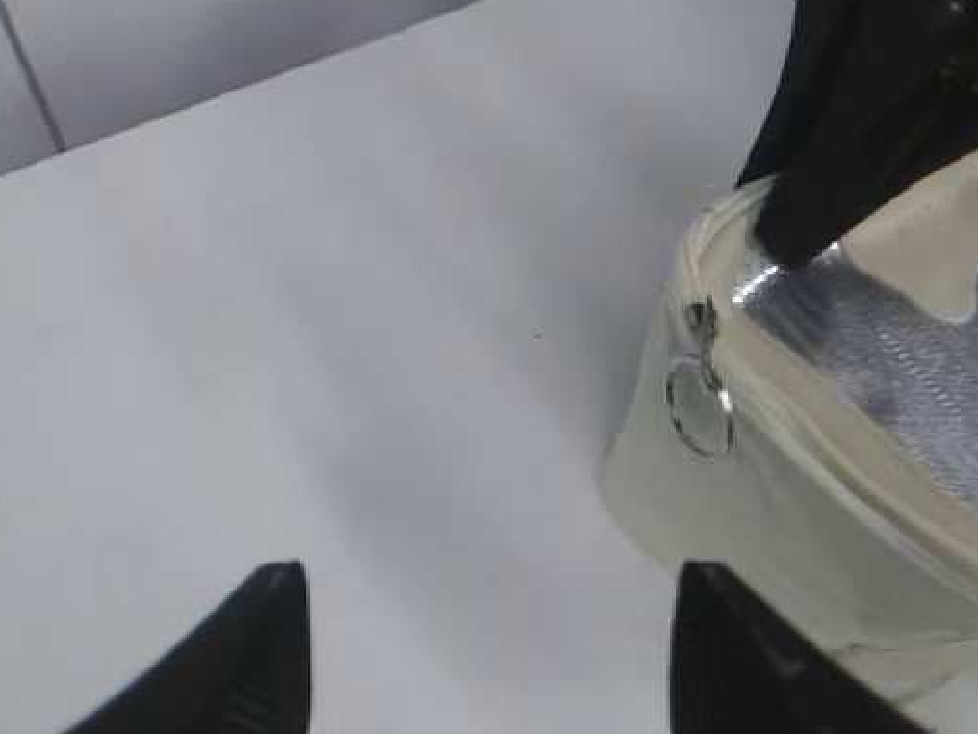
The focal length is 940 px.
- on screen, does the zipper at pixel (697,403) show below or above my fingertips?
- Above.
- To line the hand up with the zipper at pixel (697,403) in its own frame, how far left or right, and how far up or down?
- 5.7 cm to the right, then 2.1 cm down.
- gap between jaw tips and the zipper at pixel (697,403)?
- Approximately 14.4 cm.
